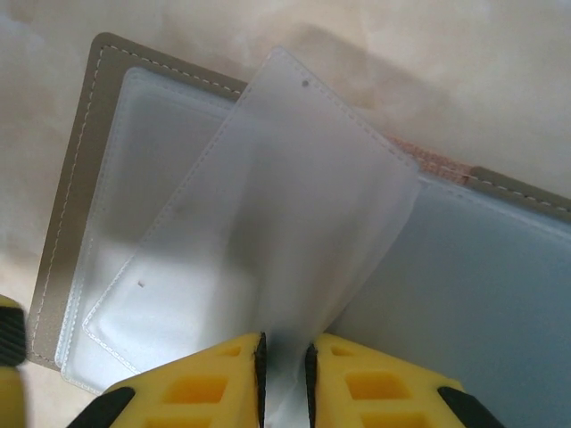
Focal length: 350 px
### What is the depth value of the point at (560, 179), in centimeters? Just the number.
7.7

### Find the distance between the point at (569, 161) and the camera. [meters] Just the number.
0.076

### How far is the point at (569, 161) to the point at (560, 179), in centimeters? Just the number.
0.4

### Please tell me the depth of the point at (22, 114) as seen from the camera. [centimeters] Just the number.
11.2

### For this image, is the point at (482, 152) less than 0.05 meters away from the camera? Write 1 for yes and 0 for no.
0

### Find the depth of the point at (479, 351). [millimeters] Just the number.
77

